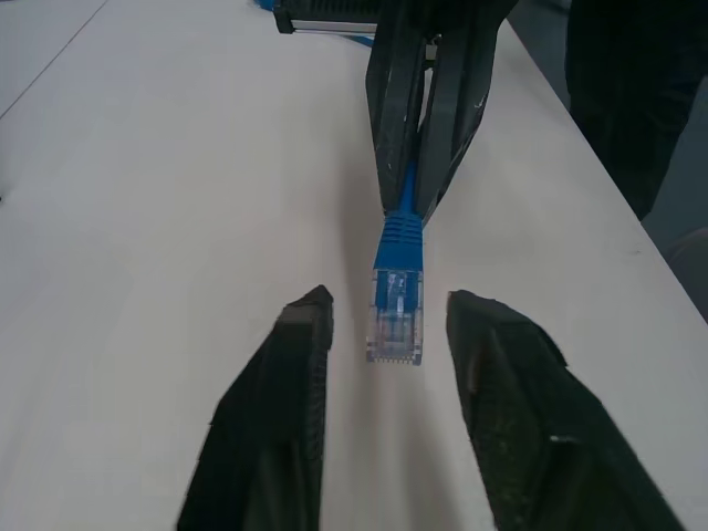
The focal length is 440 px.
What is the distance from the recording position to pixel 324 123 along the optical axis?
268mm

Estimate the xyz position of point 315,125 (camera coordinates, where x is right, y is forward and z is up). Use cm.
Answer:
(-2.4, 26.8, 8.8)

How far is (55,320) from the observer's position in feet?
0.636

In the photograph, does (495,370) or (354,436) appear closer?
(495,370)

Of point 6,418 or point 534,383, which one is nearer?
point 534,383

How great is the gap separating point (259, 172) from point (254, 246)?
56mm

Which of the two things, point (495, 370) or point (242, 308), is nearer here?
point (495, 370)

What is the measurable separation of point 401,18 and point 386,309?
0.086 m

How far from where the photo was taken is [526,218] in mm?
209

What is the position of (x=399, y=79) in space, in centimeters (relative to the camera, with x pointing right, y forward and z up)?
(1.2, 11.8, 5.2)

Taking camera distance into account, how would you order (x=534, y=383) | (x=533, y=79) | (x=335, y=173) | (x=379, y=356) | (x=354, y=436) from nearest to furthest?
(x=534, y=383) < (x=379, y=356) < (x=354, y=436) < (x=335, y=173) < (x=533, y=79)

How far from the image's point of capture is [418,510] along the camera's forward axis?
0.434 feet

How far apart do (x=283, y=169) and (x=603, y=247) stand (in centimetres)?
16.7

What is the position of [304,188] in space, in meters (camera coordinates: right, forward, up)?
(-0.026, 0.233, 0.043)

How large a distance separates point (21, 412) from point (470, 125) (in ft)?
0.634

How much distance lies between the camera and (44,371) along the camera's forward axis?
17.8cm

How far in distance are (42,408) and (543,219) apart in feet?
0.755

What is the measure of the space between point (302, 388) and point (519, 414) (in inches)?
1.31

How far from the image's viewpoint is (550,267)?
19.0 centimetres

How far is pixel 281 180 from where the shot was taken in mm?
239

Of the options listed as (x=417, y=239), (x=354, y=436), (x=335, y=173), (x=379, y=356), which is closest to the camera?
(x=379, y=356)

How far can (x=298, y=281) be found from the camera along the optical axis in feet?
0.637

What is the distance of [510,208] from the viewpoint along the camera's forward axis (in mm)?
213
